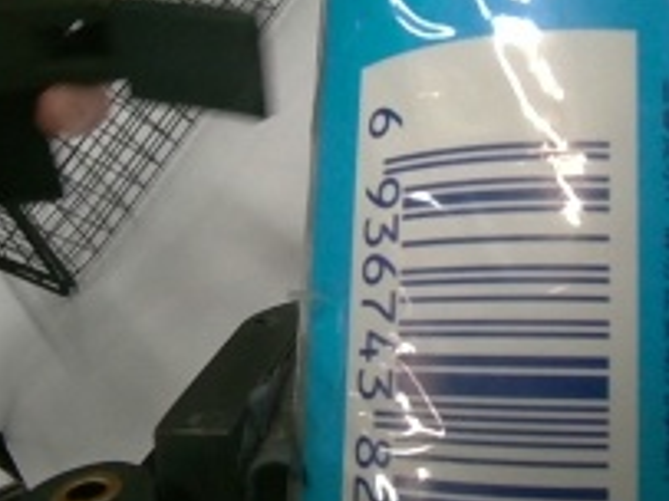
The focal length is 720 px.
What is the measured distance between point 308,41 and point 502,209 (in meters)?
0.291

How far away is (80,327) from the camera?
0.348 meters

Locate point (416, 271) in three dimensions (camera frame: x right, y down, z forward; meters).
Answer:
(0.007, 0.002, 0.057)

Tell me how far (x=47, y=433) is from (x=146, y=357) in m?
0.061

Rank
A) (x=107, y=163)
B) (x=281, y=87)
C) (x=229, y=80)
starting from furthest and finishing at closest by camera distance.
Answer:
(x=107, y=163) → (x=281, y=87) → (x=229, y=80)

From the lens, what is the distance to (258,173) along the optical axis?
0.315m

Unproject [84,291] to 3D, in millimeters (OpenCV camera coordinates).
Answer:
(-112, 20, 357)

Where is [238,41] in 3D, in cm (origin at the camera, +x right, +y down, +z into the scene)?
(-2.0, -4.6, 16.9)

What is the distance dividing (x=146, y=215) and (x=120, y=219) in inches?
0.68

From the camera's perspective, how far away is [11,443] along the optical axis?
345mm

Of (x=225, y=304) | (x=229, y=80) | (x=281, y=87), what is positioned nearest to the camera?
(x=229, y=80)

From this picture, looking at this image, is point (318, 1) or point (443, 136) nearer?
point (443, 136)

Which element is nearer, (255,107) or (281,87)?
(255,107)

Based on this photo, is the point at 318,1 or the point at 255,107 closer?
the point at 255,107

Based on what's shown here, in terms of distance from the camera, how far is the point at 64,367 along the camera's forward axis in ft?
1.130

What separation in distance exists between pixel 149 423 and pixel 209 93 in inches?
6.44

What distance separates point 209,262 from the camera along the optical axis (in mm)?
313

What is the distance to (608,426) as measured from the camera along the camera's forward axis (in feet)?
0.164

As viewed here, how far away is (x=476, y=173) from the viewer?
5.5cm

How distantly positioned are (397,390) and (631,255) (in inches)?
0.83

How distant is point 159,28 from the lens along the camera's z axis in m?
0.172

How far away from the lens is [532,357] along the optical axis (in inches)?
2.04

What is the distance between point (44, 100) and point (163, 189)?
167 millimetres
